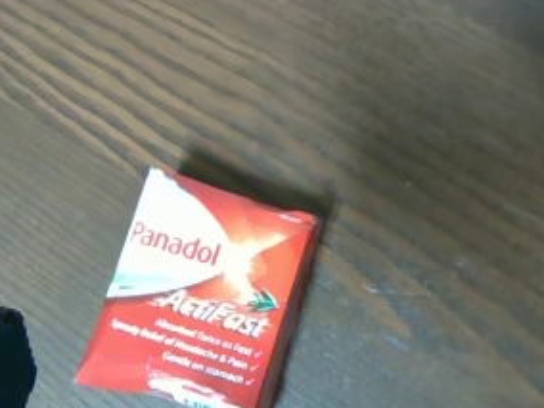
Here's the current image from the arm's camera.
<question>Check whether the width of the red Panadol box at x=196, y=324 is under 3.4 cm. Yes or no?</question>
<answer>No</answer>
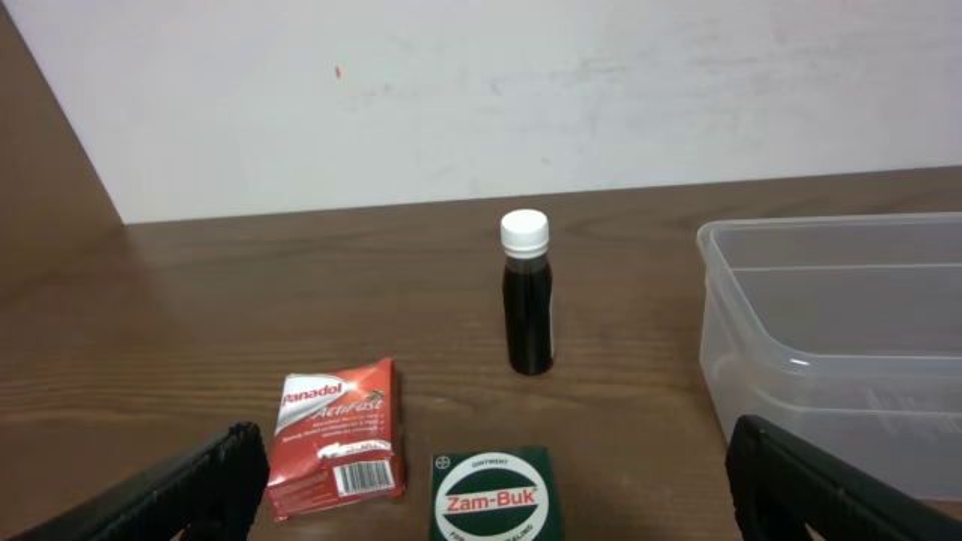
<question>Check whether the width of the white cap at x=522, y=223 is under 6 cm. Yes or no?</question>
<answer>Yes</answer>
